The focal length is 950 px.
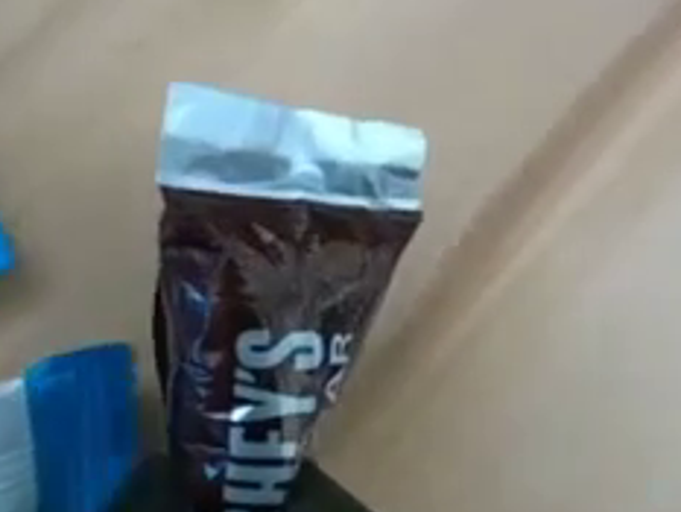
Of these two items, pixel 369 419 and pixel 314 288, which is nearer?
pixel 314 288

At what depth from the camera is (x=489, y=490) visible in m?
0.125

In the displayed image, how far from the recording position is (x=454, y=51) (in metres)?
0.121

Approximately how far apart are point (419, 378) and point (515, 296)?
0.016m

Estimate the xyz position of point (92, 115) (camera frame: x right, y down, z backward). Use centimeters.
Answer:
(-2.8, -1.6, -10.6)

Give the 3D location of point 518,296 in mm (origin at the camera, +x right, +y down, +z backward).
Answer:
(21, 5, -125)

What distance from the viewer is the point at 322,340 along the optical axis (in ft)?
0.284

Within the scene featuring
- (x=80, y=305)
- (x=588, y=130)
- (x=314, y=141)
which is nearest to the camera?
(x=314, y=141)

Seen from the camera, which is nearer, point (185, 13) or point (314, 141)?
point (314, 141)

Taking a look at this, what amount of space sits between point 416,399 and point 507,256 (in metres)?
0.021

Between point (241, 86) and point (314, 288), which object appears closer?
point (314, 288)

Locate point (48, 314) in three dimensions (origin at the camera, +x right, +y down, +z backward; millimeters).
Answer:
(-34, 7, -105)

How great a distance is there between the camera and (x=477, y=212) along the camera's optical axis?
123 mm

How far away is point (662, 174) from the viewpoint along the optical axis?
0.429ft

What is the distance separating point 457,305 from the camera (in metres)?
0.122

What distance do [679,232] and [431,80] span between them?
39 millimetres

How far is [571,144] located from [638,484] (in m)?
0.045

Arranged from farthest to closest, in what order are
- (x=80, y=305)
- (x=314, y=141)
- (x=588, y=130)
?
(x=588, y=130) → (x=80, y=305) → (x=314, y=141)

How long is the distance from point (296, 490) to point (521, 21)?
64mm

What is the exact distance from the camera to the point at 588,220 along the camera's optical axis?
128 mm

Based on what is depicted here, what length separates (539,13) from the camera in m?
0.124

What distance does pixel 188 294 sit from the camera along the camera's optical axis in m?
0.083

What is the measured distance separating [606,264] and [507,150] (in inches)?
0.78
